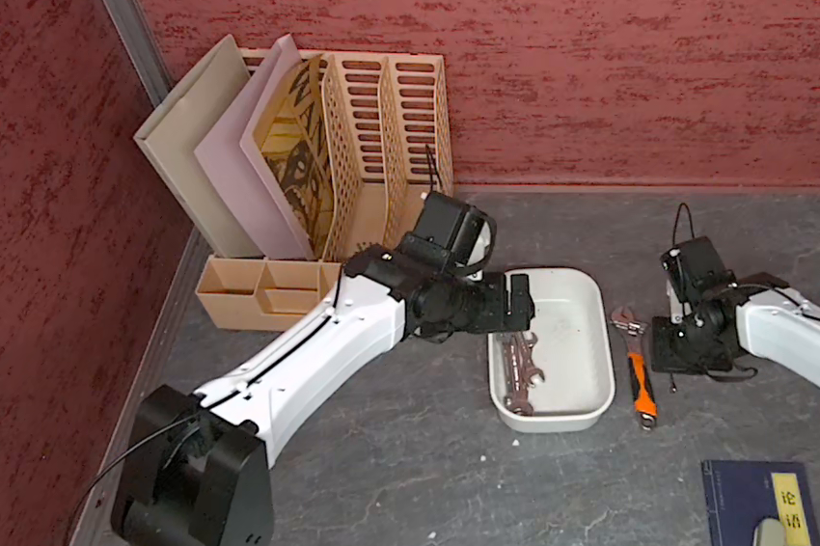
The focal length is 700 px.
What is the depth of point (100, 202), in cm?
95.2
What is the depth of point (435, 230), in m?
0.682
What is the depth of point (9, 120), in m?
0.779
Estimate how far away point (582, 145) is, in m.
1.197
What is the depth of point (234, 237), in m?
0.983
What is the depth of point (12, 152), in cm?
78.3
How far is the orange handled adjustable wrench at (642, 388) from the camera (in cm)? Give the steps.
Actual size ≈ 10.7 cm
Edge pixels: (635, 352), (650, 425)
Size in pixels = sqrt((650 - 635)^2 + (425 - 352)^2) = 75 px
Depth = focal length * actual size / size in pixels = 700 * 10.7 / 75 = 99.9 cm
